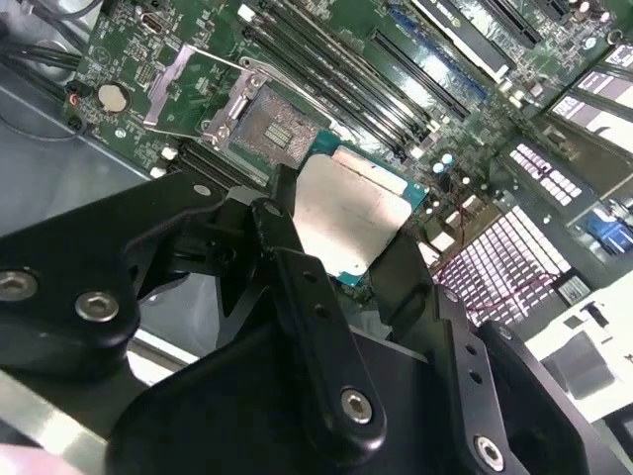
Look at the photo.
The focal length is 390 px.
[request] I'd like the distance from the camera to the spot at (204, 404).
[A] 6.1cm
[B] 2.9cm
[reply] [A]
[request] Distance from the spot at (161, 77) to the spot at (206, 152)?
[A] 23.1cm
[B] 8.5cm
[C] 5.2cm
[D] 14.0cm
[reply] [B]
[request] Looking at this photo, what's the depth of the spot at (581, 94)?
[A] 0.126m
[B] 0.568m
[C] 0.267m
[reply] [C]
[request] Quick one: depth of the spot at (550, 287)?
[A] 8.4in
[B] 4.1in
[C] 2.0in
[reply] [A]
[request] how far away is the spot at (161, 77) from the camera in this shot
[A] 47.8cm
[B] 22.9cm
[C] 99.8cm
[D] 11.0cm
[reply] [B]
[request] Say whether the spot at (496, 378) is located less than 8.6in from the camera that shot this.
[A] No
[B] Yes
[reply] [B]
